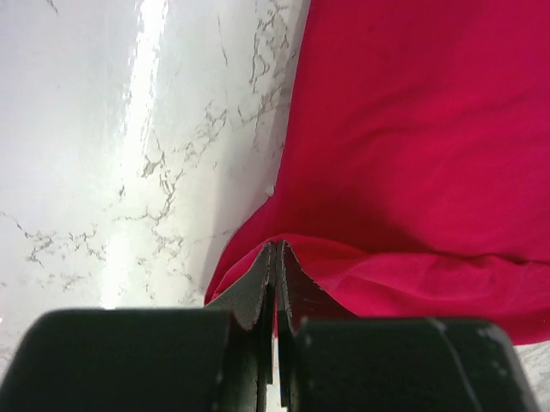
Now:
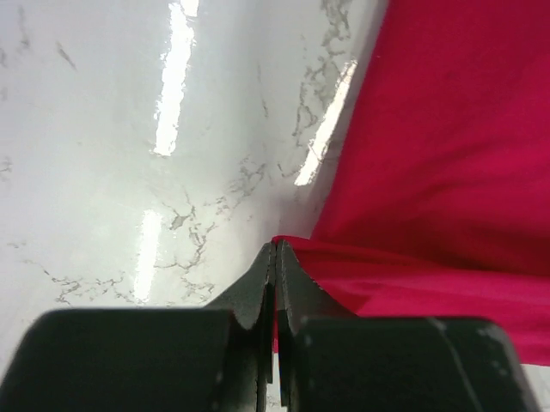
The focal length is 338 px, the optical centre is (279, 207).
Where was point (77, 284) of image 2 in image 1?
[50, 240]
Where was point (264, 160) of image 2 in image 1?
[226, 105]
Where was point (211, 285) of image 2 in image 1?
[181, 238]
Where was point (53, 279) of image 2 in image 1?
[26, 234]
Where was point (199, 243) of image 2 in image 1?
[169, 192]
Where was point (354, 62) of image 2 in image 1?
[296, 16]
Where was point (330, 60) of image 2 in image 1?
[277, 14]
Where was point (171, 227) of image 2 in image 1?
[143, 174]
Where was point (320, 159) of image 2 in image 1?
[273, 105]
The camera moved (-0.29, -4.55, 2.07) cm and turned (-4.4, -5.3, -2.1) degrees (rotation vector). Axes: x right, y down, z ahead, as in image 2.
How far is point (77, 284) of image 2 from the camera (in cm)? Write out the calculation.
Same point in image 1: (50, 240)
Lens distortion: small
Without the rotation = (50, 240) rotated by (4.4, 5.3, 2.1) degrees = (93, 205)
Shift in y = 205 - 284 = -79 px
Pixels from centre = 205 - 207 = -2 px
Depth = (focal length * move down - pixels from centre * move ahead) / shift = (338 * (-4.55) - (-2) * 2.07) / (-79) = (-1537.9 - (-4.14)) / (-79) = -1533.76 / (-79) = 19.4 cm
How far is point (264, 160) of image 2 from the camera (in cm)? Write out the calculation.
Same point in image 1: (226, 105)
Lens distortion: small
Without the rotation = (226, 105) rotated by (4.4, 5.3, 2.1) degrees = (261, 76)
Shift in y = 76 - 160 = -84 px
Pixels from centre = 76 - 207 = -131 px
Depth = (focal length * move down - pixels from centre * move ahead) / shift = (338 * (-4.55) - (-131) * 2.07) / (-84) = (-1537.9 - (-271.17)) / (-84) = -1266.73 / (-84) = 15.1 cm
